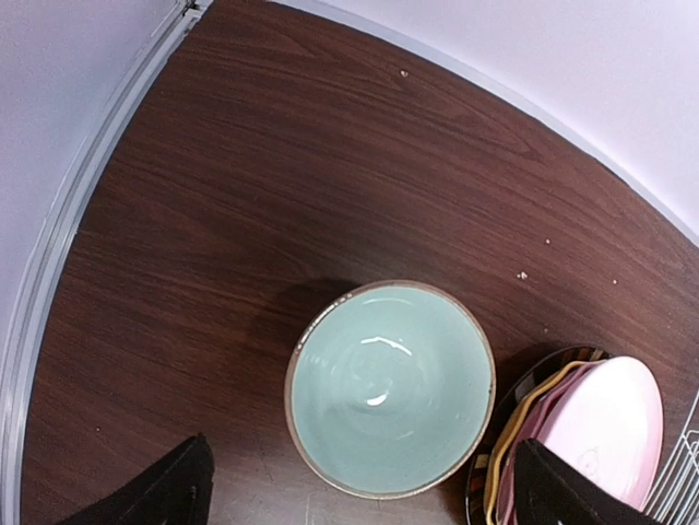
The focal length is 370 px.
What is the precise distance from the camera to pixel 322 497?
240 mm

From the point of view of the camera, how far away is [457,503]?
26.3 centimetres

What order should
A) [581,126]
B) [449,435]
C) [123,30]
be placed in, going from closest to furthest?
[449,435] → [123,30] → [581,126]

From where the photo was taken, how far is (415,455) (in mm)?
196

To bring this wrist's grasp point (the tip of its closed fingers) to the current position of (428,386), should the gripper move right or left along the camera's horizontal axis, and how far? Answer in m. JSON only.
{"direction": "right", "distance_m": 0.041}

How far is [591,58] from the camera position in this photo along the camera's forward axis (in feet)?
0.862

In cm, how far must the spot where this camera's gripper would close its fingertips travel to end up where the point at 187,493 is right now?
4.9

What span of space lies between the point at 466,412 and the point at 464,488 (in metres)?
0.122

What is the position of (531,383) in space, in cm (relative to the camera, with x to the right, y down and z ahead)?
(13.7, 8.7, 26.2)

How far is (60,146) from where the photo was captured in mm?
204

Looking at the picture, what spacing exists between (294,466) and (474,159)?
293 mm

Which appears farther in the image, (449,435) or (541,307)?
(541,307)

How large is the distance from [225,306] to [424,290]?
0.137 metres

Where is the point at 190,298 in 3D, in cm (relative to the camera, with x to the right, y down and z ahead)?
(-11.7, 1.7, 23.8)

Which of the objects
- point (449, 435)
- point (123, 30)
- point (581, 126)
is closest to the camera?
point (449, 435)

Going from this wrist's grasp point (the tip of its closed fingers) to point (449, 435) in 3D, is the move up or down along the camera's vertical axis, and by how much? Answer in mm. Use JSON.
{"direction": "down", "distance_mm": 43}

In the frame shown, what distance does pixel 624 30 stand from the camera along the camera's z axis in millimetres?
216

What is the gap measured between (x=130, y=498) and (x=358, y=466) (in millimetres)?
144

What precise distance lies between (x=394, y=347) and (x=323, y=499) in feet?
0.457

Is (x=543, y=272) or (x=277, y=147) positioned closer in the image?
(x=277, y=147)

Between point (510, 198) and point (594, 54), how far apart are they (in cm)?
17.2

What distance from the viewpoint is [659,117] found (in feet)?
0.927

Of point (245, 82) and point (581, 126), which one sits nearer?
point (245, 82)

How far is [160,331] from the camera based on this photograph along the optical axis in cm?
23.0

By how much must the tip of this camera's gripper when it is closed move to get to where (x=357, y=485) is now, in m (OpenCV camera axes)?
(-0.002, 0.059, 0.081)

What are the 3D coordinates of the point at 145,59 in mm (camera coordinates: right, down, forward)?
(-189, -189, 250)

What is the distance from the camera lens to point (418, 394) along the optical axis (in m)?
0.211
